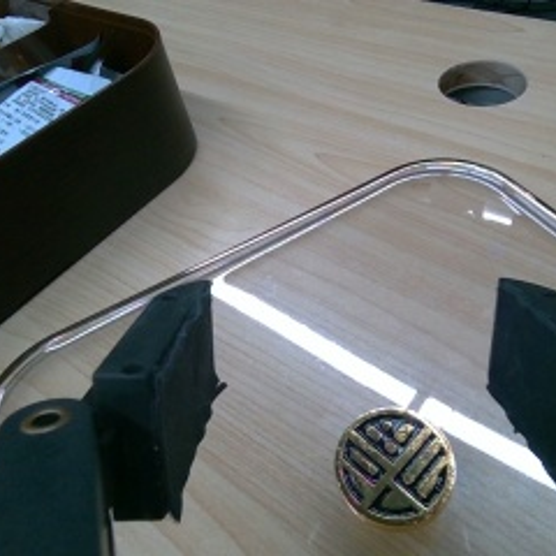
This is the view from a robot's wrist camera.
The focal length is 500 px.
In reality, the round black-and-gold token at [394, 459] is 3.2 cm wide.
